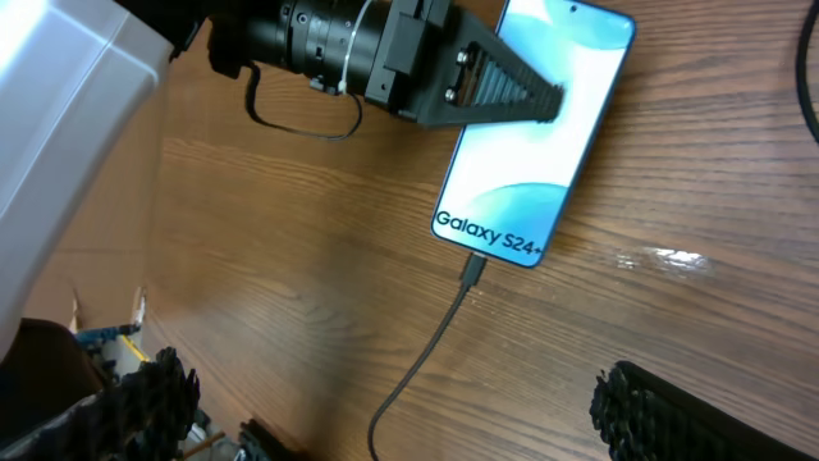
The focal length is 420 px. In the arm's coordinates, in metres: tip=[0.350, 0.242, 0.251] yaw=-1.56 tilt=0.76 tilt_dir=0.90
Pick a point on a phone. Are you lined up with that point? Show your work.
Phone: pixel (516, 164)
Spot straight below the gripper: (615, 284)
Offset right in the picture ~ -0.040 m
Offset up in the picture ~ 0.078 m
Picture right, in the arm's axes = (cos(yaw), sin(yaw)) = (cos(-1.56), sin(-1.56)) = (0.011, -1.000)
Picture up, in the arm's axes = (-sin(yaw), cos(yaw)) = (1.000, 0.011)
Move = offset right * picture right + offset up * picture up = -0.040 * (0.011, -1.000) + 0.078 * (1.000, 0.011) = (0.078, 0.041) m
New position = tip + move = (0.350, 0.242) + (0.078, 0.041) = (0.428, 0.283) m
Distance to move = sqrt(0.078**2 + 0.041**2) = 0.088 m
Lined up (within 0.02 m)? 0.088 >= 0.02, so no
